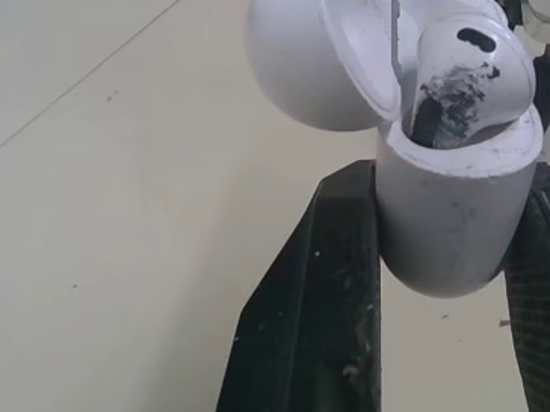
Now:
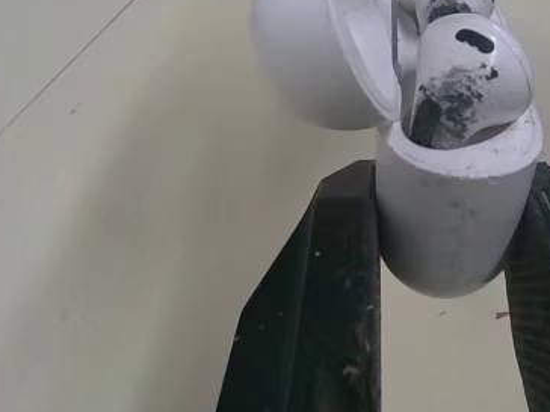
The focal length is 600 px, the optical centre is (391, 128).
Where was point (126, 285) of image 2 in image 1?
[133, 266]
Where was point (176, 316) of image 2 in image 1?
[177, 299]
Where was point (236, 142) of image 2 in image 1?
[257, 139]
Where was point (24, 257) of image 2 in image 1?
[41, 231]
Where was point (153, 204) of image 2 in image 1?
[169, 191]
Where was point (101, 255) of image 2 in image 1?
[114, 235]
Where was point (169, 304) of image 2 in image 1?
[172, 287]
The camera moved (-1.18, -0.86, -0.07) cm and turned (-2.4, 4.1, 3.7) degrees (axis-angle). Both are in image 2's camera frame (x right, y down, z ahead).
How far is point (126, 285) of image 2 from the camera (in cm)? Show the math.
In image 1: (133, 266)
Lens distortion: small
With the camera's turn undone = (133, 266) rotated by (2.4, -4.1, -3.7) degrees = (92, 262)
Parallax in x = 92 - 126 = -34 px
Pixels from centre = 92 - 391 = -299 px
Depth = (focal length * move right - pixels from centre * move ahead) / parallax = (600 * (-1.18) - (-299) * (-0.07)) / (-34) = (-708 - 20.93) / (-34) = -728.93 / (-34) = 21.4 cm
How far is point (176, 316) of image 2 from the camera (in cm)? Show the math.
In image 1: (177, 299)
Lens distortion: small
With the camera's turn undone = (177, 299) rotated by (2.4, -4.1, -3.7) degrees = (141, 291)
Parallax in x = 141 - 176 = -35 px
Pixels from centre = 141 - 391 = -250 px
Depth = (focal length * move right - pixels from centre * move ahead) / parallax = (600 * (-1.18) - (-250) * (-0.07)) / (-35) = (-708 - 17.5) / (-35) = -725.5 / (-35) = 20.7 cm
